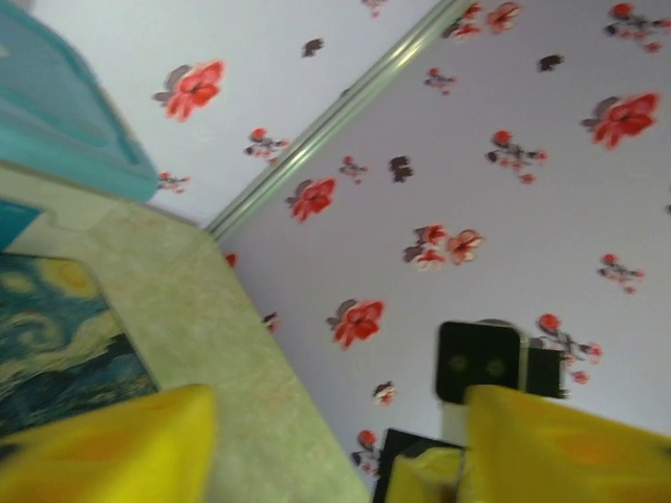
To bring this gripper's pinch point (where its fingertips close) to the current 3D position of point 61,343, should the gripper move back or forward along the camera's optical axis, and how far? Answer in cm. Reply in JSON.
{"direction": "forward", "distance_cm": 19.1}

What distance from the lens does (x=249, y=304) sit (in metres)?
0.794

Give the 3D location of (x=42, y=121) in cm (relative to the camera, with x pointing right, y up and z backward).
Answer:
(-20.6, 9.2, -28.7)

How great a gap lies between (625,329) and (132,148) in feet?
2.362

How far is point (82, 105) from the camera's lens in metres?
0.362

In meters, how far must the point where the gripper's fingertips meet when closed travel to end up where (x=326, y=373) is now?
0.724

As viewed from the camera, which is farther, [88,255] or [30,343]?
[88,255]

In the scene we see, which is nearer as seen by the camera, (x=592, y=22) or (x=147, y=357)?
(x=147, y=357)

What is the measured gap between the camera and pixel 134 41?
54.0 cm

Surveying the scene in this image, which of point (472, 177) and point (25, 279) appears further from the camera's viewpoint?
point (472, 177)

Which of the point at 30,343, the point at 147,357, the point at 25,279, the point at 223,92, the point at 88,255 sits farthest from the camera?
the point at 223,92

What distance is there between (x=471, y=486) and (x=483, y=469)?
0.057 m

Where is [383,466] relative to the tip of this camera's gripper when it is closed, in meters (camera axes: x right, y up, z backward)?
(0.022, -0.073, -0.100)

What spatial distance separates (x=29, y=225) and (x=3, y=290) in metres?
0.063

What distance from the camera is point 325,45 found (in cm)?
73.9

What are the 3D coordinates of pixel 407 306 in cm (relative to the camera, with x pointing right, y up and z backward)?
(13.3, -10.2, -76.2)

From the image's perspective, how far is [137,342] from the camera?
0.478 m

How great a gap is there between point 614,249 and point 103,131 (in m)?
0.728

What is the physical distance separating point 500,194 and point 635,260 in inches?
9.20

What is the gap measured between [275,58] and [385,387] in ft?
1.993

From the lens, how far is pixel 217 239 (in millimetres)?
928

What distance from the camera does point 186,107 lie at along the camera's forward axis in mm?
663

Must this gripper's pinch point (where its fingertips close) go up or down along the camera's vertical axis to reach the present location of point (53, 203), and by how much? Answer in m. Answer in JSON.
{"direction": "up", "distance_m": 0.066}

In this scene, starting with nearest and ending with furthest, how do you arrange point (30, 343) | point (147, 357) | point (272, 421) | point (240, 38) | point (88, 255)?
point (30, 343) → point (147, 357) → point (88, 255) → point (272, 421) → point (240, 38)

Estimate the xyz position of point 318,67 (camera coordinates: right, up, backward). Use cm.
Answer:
(-3.2, 34.4, -76.8)

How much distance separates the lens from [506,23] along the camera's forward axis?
79.8cm

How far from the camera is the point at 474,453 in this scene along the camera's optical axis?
3.48 inches
